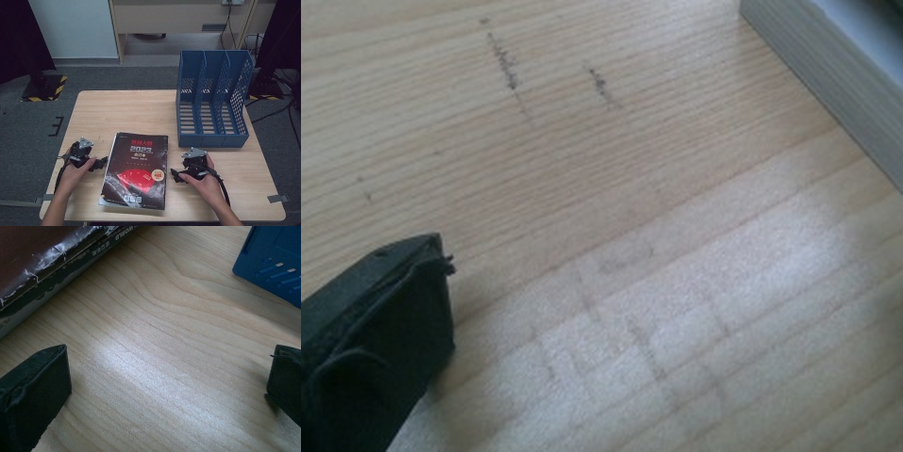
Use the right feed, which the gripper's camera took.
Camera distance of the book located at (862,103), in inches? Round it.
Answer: 4 inches
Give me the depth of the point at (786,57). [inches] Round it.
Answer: 5 inches
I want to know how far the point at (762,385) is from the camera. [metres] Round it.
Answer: 0.09 metres
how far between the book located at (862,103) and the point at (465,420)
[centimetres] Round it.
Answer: 11 centimetres
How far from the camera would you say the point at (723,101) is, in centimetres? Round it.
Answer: 12 centimetres
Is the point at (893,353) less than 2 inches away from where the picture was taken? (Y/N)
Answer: N
